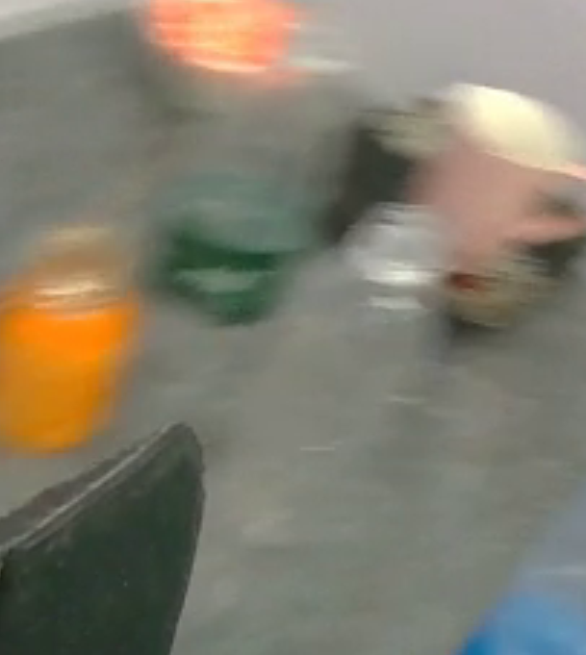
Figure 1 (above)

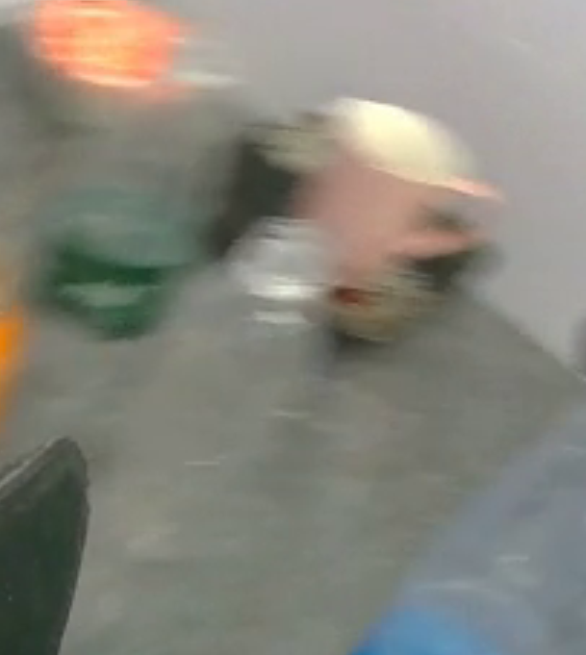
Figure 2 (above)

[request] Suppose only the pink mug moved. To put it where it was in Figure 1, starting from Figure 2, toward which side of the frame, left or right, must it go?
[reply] right
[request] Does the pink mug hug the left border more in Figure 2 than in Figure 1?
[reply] yes
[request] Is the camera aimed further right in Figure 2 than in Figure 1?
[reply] yes
